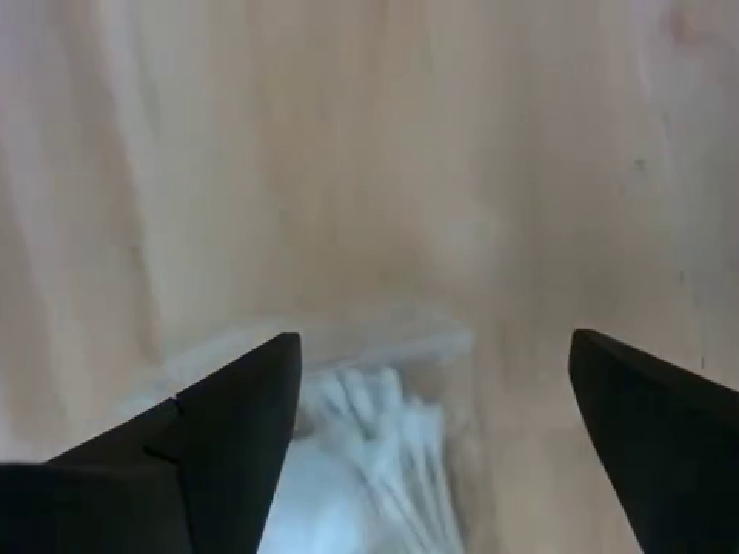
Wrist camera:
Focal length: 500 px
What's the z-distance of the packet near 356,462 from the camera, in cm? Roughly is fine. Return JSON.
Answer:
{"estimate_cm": 13}
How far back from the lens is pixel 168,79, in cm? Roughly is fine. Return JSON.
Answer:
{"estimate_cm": 14}
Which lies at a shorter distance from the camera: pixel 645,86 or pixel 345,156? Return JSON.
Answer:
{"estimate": "pixel 645,86"}
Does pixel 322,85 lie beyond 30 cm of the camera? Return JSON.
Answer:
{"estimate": false}
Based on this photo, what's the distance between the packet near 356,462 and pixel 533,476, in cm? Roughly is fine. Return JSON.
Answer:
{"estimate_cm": 5}
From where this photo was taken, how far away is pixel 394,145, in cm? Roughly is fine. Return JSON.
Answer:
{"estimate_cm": 12}
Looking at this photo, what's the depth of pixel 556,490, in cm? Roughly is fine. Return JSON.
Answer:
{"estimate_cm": 12}
